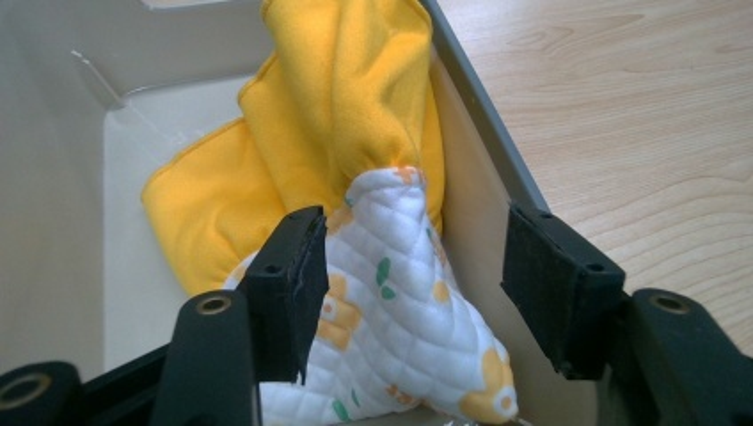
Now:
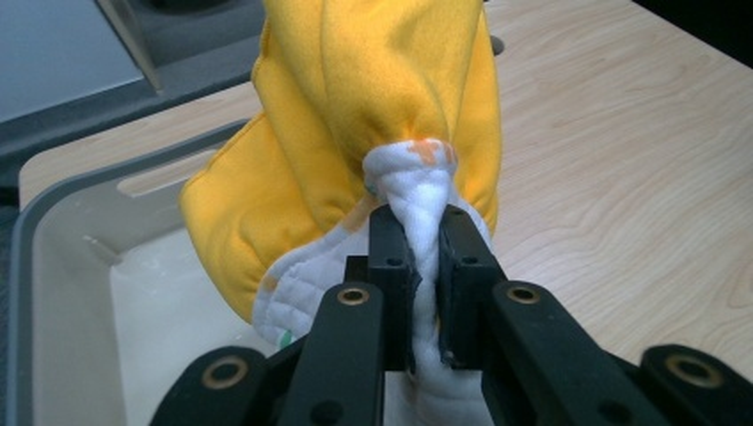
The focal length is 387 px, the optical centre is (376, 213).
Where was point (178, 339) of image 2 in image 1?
hidden
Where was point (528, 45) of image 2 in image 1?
out of view
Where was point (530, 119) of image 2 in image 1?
[679, 40]
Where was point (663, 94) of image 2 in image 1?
out of view
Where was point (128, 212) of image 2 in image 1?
[141, 33]
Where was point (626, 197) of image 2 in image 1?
out of view
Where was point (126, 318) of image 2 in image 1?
[120, 181]
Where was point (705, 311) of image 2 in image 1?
out of view
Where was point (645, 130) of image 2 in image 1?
out of view
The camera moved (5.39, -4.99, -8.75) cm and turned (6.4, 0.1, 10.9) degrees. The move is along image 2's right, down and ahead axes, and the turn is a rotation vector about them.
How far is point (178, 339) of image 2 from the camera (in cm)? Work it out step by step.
Match in image 1: hidden, so can't triangulate
Depth by eye ≈ 29.6 cm
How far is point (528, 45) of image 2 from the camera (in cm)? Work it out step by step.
Match in image 1: out of view, so can't triangulate
Depth by eye ≈ 49.4 cm
